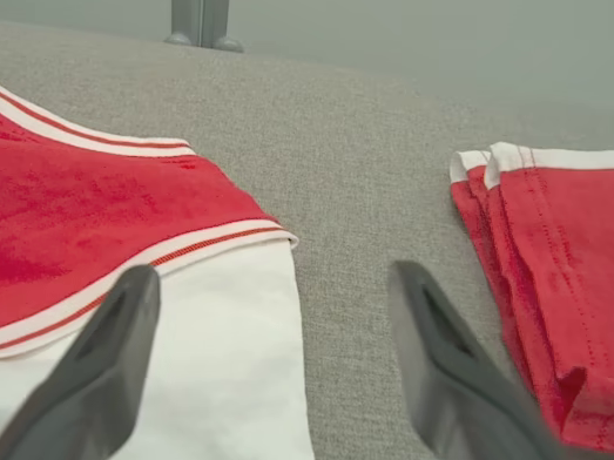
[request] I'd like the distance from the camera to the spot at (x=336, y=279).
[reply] about 0.242 meters
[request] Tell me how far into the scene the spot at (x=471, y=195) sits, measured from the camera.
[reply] about 0.293 meters
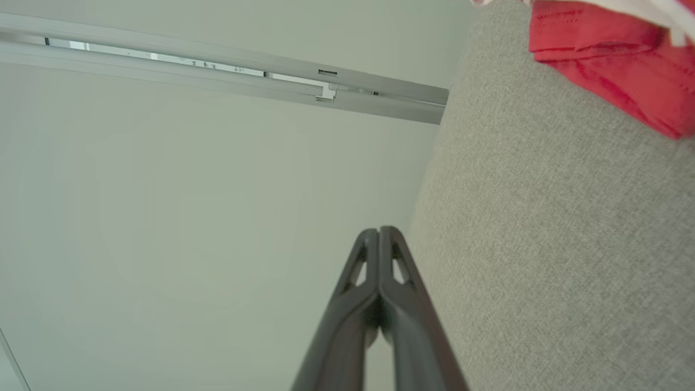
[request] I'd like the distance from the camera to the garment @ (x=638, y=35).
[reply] about 0.128 meters
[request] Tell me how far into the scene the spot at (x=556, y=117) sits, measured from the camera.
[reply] about 0.191 meters
